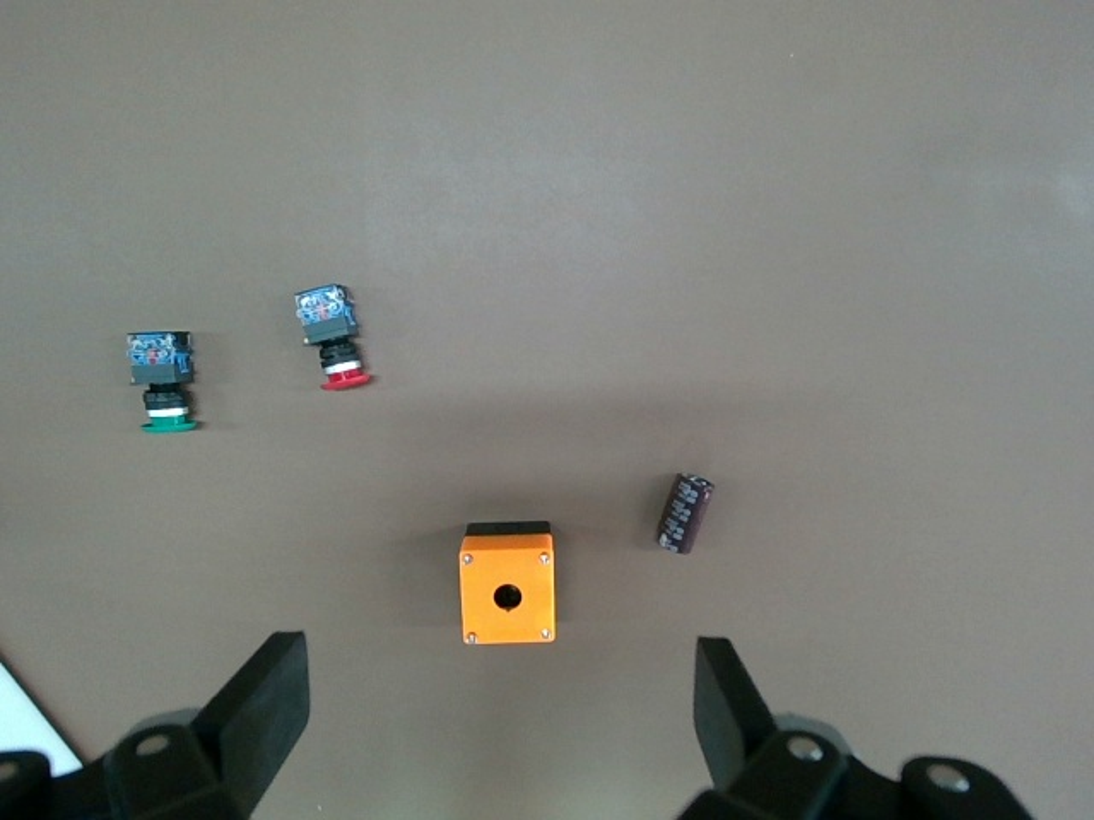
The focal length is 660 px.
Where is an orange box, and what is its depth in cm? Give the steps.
Position in the image: (506, 559)
Opposite edges: (507, 523), (507, 643)
Apparent size = 643 - 523 = 120 px
True size ≈ 9.5 cm
Depth = focal length × true size / apparent size = 660 × 9.5 / 120 = 52.2 cm
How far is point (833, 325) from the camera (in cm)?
54.2
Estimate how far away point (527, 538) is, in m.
0.529
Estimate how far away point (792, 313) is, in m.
0.539
